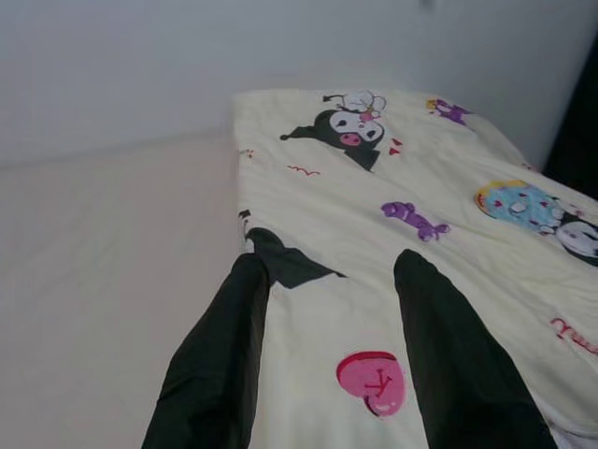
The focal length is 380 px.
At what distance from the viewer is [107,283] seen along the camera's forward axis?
592 millimetres

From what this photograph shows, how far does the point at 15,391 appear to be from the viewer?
47.4cm

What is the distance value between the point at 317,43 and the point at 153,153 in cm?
44.0

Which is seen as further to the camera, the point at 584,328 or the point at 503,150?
the point at 503,150

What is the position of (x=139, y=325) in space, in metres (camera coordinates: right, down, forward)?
(-0.226, 0.141, 0.530)

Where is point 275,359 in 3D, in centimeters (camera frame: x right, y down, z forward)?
(-3.0, 14.8, 41.8)

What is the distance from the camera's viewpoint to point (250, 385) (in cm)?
7.1

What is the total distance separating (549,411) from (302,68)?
0.77 m

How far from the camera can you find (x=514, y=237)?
539 millimetres

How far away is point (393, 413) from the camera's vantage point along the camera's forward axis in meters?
0.37

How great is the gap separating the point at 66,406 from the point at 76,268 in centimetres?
23.6

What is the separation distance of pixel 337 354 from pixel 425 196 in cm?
32.1

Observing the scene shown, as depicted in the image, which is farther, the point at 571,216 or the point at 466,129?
the point at 466,129

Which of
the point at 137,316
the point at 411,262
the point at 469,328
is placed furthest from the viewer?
the point at 137,316

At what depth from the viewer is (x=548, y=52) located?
3.053 feet

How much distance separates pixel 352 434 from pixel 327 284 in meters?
0.18

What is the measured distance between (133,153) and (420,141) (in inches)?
24.73

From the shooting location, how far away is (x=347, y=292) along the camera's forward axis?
0.48 meters

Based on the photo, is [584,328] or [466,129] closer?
[584,328]

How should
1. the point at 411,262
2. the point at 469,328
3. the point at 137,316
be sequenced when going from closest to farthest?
the point at 469,328 → the point at 411,262 → the point at 137,316

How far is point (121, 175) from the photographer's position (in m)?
0.82

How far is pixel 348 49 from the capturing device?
856mm

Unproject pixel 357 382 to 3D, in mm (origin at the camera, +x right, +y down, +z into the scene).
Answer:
(57, 163, 395)
